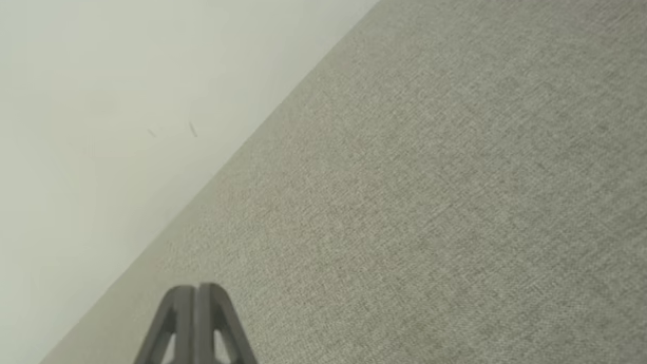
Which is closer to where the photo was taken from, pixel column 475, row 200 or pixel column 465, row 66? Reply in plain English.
Going with pixel column 475, row 200.
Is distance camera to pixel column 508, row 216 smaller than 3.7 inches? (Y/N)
N
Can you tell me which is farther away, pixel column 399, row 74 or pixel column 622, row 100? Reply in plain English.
pixel column 399, row 74
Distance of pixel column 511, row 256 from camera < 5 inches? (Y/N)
N
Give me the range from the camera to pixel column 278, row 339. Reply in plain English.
The depth is 9.9 inches.
